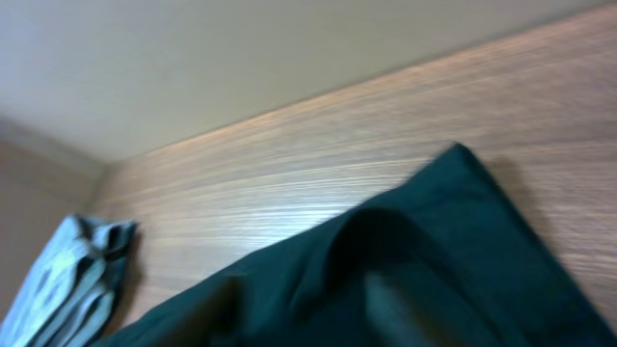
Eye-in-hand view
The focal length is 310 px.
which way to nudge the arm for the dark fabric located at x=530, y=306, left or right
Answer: Going by the photo, right.
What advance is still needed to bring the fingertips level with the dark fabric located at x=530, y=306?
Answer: 4.4 centimeters from the fingertips.
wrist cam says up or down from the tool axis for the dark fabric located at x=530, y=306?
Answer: It's down.
